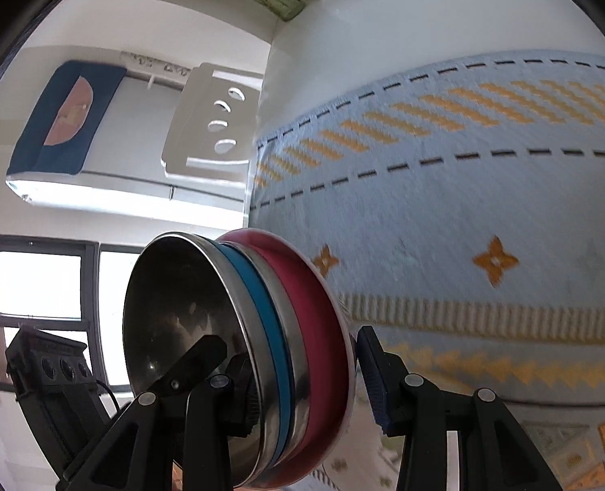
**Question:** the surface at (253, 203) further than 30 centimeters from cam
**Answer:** Yes

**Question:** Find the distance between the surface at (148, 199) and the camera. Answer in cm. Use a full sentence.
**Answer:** From the lens, the surface at (148, 199) is about 88 centimeters away.

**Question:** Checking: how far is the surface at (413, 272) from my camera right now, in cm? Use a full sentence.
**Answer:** The surface at (413, 272) sits 23 centimeters from the camera.

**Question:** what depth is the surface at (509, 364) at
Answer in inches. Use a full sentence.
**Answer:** The camera is separated from the surface at (509, 364) by 5 inches.

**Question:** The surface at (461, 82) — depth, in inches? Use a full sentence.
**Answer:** From the lens, the surface at (461, 82) is about 8 inches away.

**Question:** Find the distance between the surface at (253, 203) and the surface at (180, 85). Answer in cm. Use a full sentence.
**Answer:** The distance from the surface at (253, 203) to the surface at (180, 85) is 87 centimeters.

